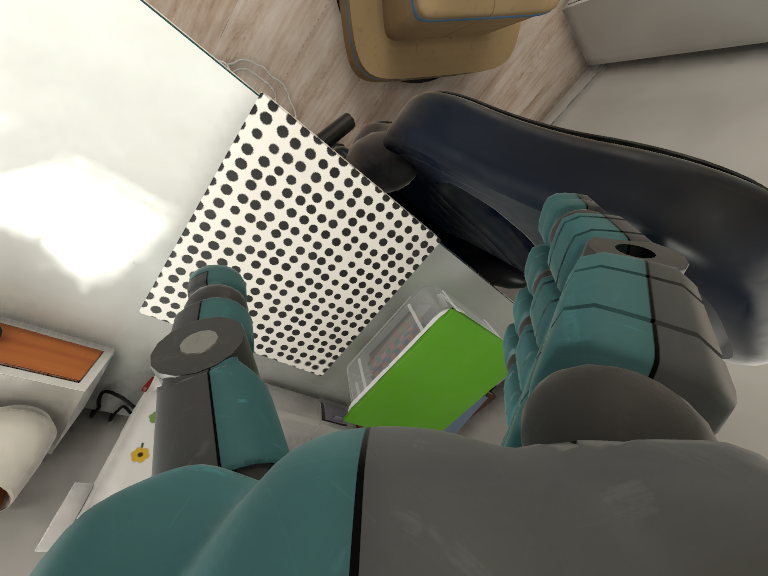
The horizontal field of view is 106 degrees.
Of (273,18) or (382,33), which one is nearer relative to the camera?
(382,33)

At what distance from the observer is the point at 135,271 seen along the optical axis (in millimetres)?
438

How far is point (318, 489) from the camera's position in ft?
0.090

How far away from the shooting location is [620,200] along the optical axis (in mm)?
211

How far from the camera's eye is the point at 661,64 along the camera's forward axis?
0.925m

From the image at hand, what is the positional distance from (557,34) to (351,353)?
135.9 centimetres

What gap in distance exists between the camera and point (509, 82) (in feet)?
3.662

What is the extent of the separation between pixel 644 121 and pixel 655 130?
62mm

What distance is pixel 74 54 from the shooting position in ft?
1.015

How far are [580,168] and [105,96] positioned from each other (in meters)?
0.501

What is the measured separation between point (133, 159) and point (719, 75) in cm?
134.1

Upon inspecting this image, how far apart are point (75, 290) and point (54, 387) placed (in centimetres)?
13.8

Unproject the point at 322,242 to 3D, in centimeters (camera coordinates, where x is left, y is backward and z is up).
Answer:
(7.6, -35.9, 5.6)

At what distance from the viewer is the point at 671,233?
0.637 feet

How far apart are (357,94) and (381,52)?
223 millimetres

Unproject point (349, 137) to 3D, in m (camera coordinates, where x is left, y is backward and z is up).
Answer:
(0.128, -1.084, 0.560)

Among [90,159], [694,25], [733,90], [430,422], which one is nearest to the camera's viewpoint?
[90,159]

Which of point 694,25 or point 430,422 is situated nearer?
point 430,422

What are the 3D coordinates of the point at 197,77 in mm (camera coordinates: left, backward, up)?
(219, -342, 247)

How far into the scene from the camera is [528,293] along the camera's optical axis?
172mm

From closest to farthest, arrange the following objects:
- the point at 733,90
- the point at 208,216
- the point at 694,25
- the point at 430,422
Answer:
1. the point at 208,216
2. the point at 430,422
3. the point at 733,90
4. the point at 694,25

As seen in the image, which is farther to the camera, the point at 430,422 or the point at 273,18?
the point at 273,18

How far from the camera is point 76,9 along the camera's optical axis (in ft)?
0.964
